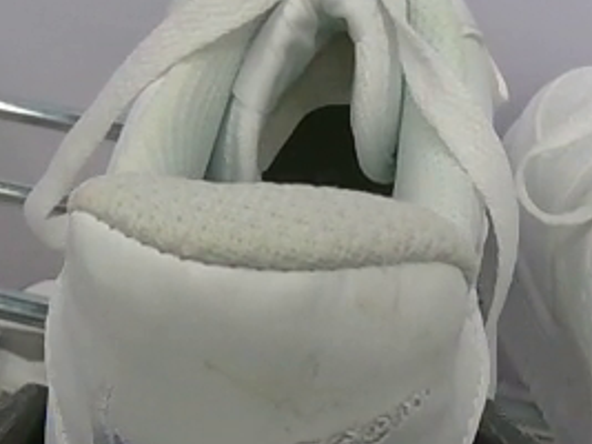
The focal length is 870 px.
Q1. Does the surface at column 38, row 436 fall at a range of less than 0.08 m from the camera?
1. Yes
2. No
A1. 2

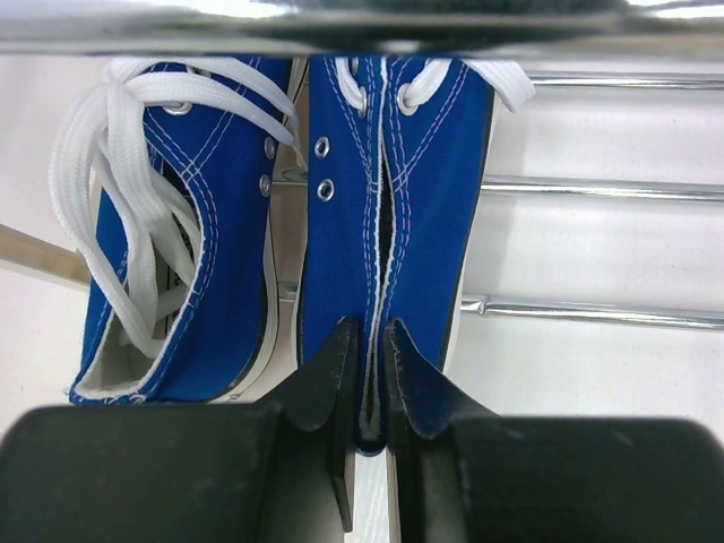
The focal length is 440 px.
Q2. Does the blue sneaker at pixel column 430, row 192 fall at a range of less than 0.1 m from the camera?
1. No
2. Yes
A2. 1

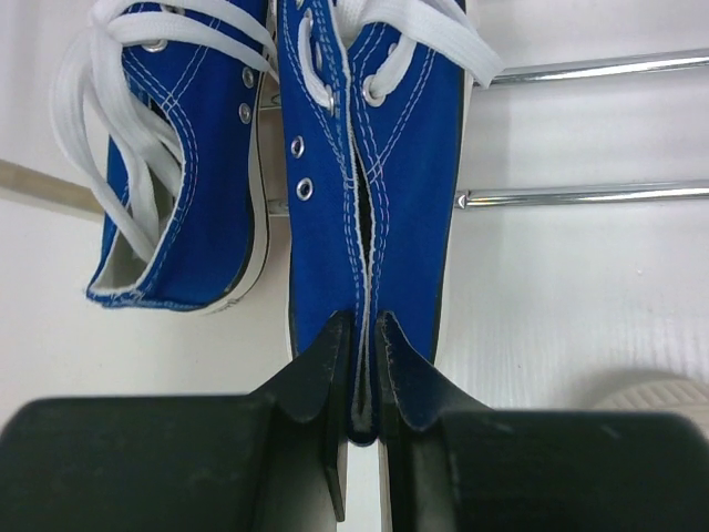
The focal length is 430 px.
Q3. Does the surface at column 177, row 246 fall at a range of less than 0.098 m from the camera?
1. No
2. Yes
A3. 1

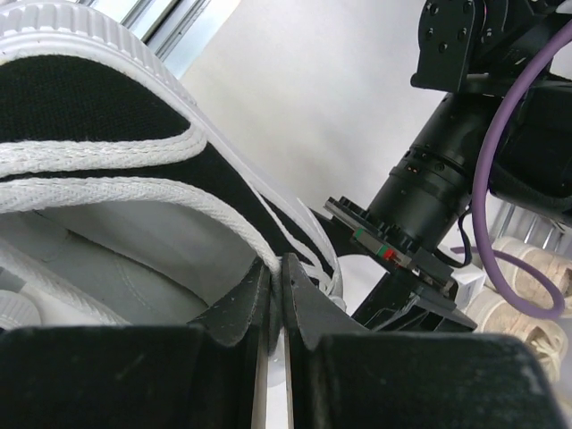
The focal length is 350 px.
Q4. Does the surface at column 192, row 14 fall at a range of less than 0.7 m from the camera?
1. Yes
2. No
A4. 1

